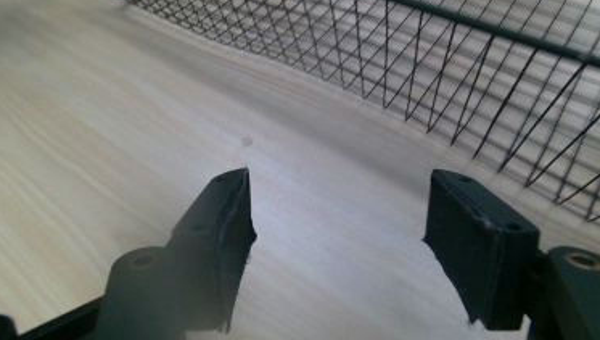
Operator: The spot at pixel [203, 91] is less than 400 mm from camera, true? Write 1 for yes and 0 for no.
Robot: 1
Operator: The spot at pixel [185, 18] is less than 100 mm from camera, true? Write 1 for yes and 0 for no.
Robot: 0
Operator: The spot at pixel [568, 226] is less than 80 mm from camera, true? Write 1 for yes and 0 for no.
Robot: 0
